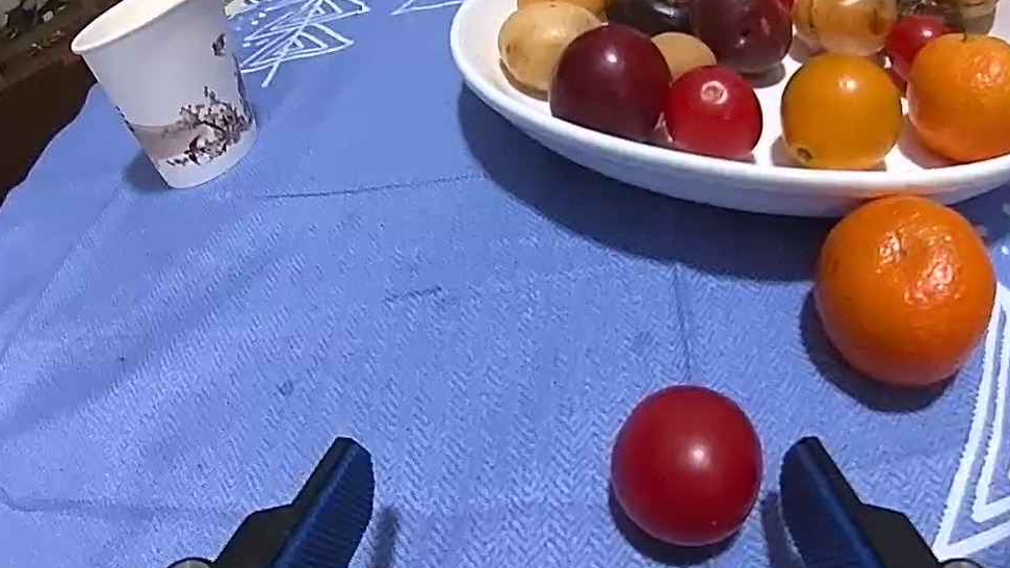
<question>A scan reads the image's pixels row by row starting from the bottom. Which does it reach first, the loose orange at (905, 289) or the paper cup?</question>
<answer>The loose orange</answer>
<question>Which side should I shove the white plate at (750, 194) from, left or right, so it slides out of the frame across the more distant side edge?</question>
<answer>Right</answer>
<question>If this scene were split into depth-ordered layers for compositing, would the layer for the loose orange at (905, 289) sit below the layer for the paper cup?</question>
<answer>No</answer>
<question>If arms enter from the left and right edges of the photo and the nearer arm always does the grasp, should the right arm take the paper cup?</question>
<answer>No</answer>
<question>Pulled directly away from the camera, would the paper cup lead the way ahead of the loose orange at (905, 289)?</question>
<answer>Yes</answer>
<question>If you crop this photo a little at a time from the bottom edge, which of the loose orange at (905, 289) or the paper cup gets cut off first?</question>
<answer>The loose orange</answer>
